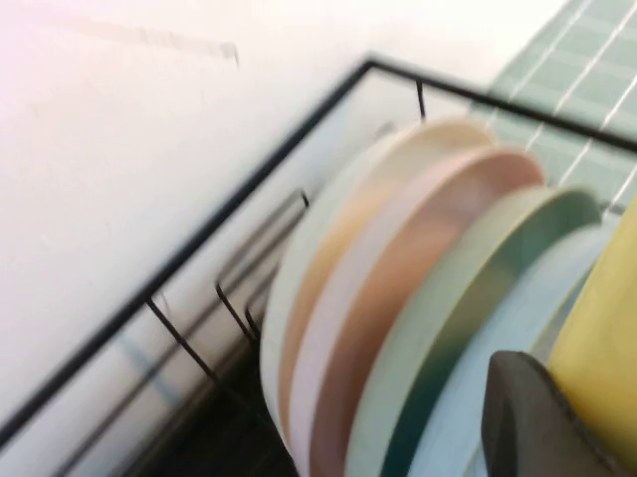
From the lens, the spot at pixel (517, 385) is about 99 millimeters away.
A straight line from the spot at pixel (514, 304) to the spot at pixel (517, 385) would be 92 millimeters long.
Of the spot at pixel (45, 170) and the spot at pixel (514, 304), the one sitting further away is the spot at pixel (45, 170).
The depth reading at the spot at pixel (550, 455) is 79 millimeters.
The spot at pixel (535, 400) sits 93 millimeters from the camera.
